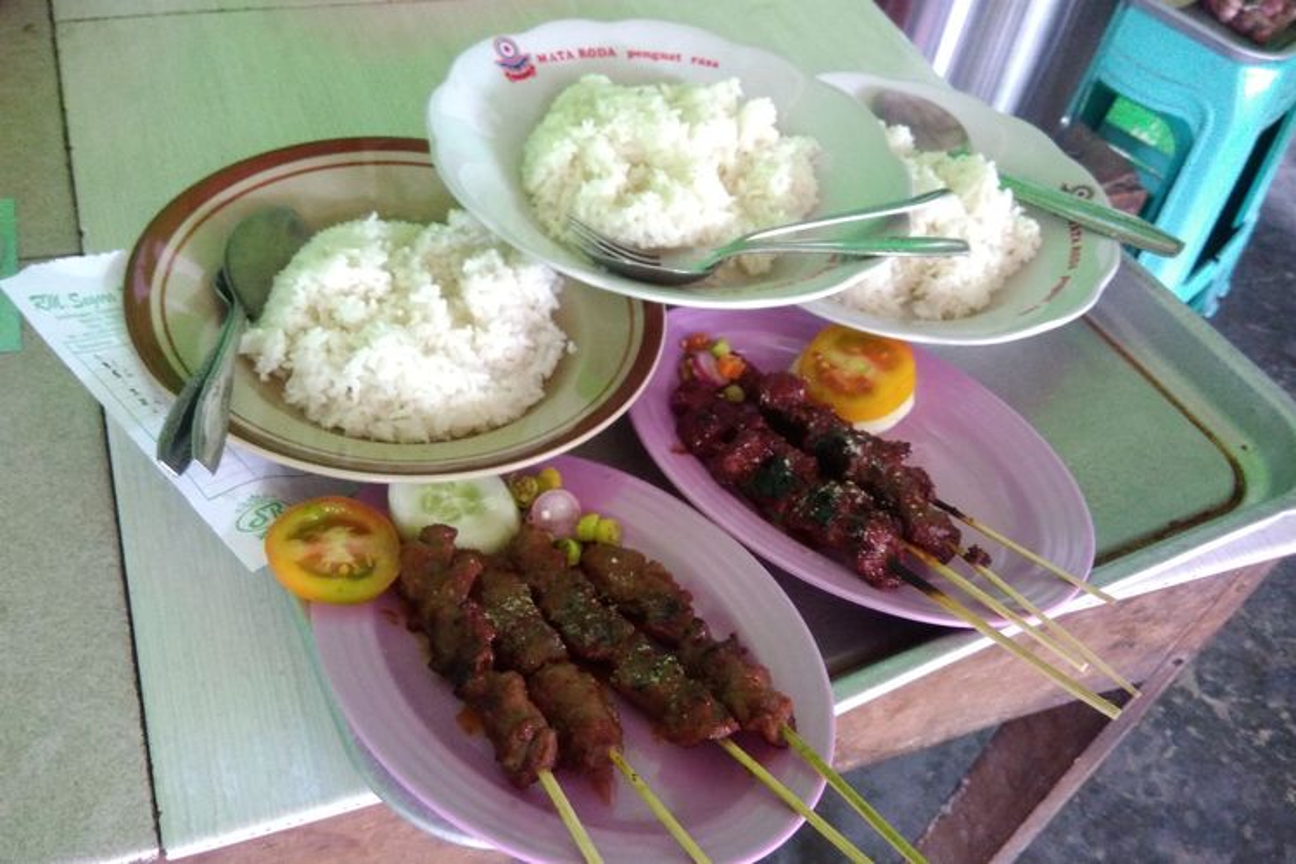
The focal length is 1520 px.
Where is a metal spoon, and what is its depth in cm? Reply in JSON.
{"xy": [1029, 192], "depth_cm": 77.9}
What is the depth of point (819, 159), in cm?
74.1
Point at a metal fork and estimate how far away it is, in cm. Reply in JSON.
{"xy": [764, 244], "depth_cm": 67.5}
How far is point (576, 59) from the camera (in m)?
0.760
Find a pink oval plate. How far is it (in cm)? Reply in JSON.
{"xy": [942, 446], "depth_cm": 72.8}
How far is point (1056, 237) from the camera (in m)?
0.771
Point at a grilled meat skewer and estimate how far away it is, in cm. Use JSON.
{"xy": [816, 472], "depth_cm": 69.4}
